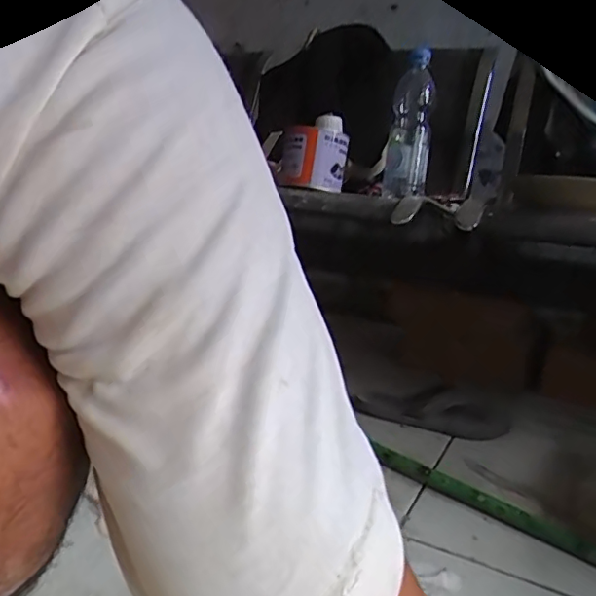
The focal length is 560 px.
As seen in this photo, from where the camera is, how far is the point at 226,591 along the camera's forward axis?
0.530 ft

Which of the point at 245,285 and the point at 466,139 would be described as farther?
the point at 466,139

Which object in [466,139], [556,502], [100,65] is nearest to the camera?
[100,65]

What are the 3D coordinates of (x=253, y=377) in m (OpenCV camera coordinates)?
(-0.014, 0.024, 0.172)

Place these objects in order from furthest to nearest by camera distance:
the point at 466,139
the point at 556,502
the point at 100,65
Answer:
the point at 466,139 → the point at 556,502 → the point at 100,65

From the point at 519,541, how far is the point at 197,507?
2.020 ft

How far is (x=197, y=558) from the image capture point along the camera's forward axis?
6.38 inches

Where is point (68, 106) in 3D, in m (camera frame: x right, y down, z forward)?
(-0.062, -0.052, 0.151)

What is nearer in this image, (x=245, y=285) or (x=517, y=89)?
(x=245, y=285)

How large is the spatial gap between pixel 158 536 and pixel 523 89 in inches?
54.34

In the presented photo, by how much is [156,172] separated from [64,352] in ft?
0.206

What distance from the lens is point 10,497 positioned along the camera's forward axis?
0.573ft

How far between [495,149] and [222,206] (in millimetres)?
1537

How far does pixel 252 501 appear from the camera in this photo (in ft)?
0.534

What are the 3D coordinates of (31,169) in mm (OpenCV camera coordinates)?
(-72, -34, 150)

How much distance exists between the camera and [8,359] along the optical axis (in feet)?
0.593

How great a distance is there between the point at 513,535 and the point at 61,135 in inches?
27.13

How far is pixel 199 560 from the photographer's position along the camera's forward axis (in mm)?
162

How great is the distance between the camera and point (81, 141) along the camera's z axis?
151 millimetres

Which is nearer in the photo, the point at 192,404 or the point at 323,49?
the point at 192,404

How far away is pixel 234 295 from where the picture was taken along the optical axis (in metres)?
0.171

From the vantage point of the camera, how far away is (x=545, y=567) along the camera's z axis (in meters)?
0.611

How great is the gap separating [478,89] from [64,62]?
126.3 centimetres
